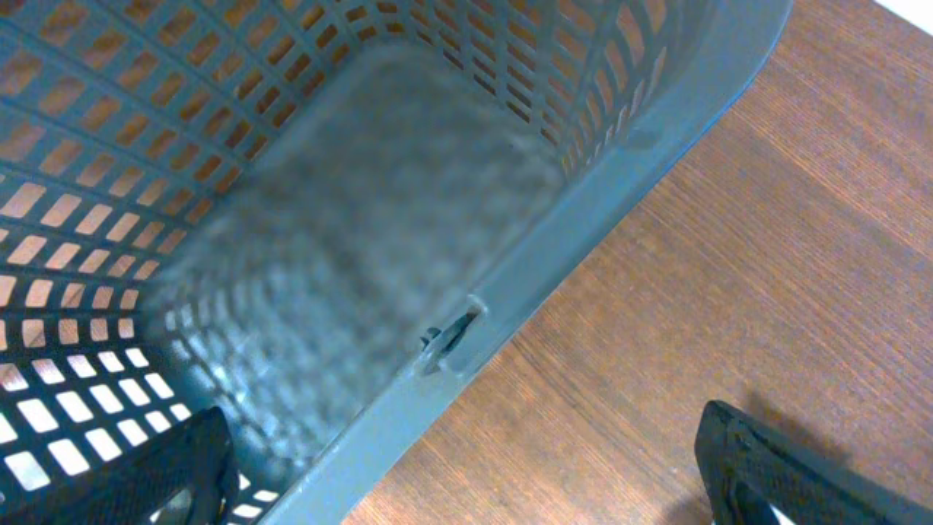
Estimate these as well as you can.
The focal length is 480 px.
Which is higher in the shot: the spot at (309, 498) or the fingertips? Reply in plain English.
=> The fingertips are higher in the shot.
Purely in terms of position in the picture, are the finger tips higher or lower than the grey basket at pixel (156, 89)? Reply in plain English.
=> In the picture, the finger tips appear lower than the grey basket at pixel (156, 89).
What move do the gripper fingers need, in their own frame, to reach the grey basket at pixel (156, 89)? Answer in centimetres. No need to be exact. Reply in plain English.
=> 19 centimeters to the left, 4 centimeters up and 24 centimeters forward from the fingertips.
